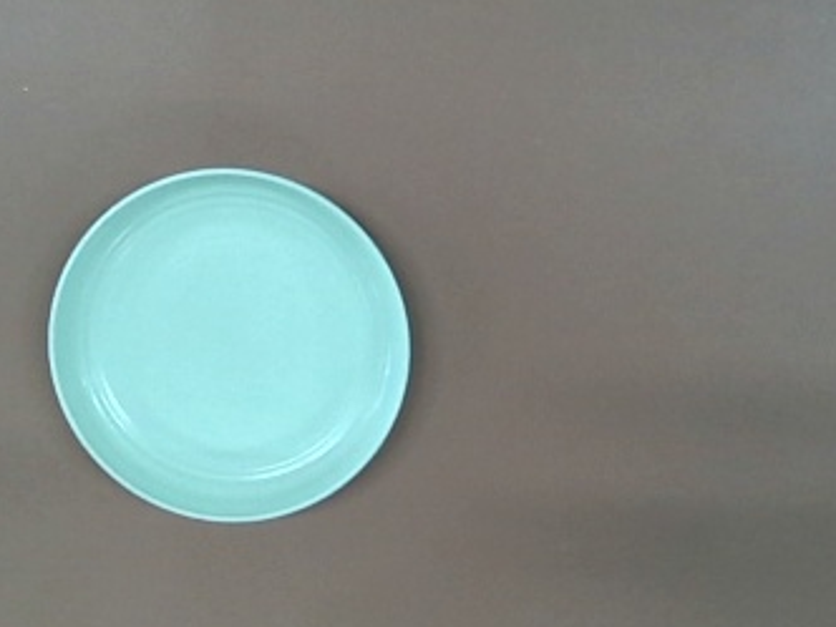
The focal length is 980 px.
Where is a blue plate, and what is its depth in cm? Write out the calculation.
Location: (227, 336)
Edge pixels: (49, 344), (409, 344)
Span in the image = 409 − 49 = 360 px
Physical span ≈ 19.8 cm
Depth = focal length × physical span / span in the image = 980 × 19.8 / 360 = 53.9 cm
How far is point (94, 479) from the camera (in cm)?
57.8
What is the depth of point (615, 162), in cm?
52.9
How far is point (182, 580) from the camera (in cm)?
58.7
